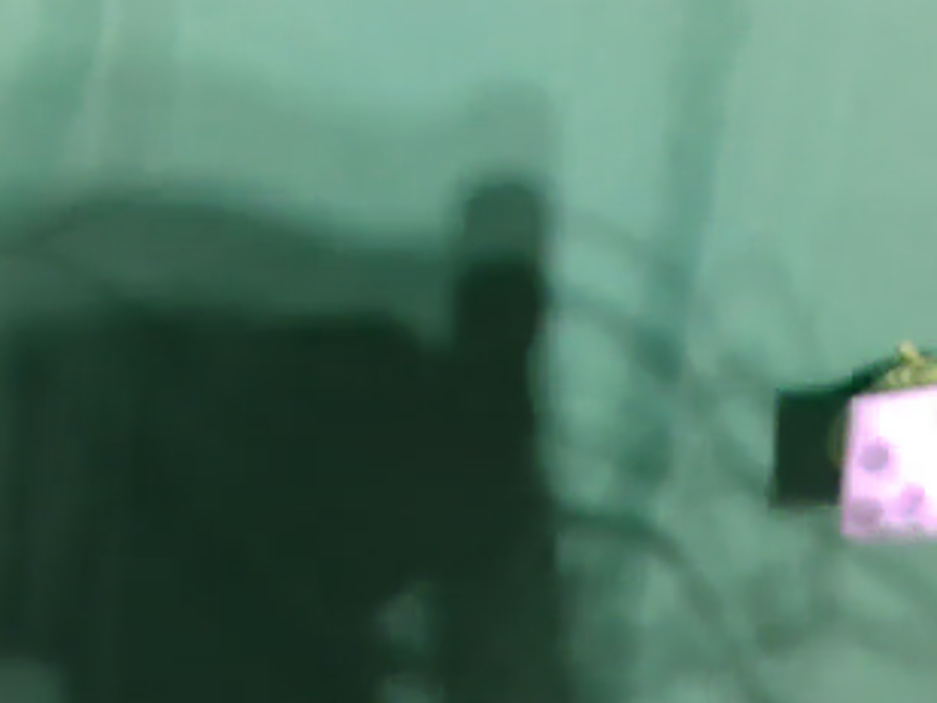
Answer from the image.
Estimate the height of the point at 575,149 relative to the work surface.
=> Its height is 0.0 inches.
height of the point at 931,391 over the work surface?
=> Its height is 0.7 inches.
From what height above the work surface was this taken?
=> It's 15.4 inches up.
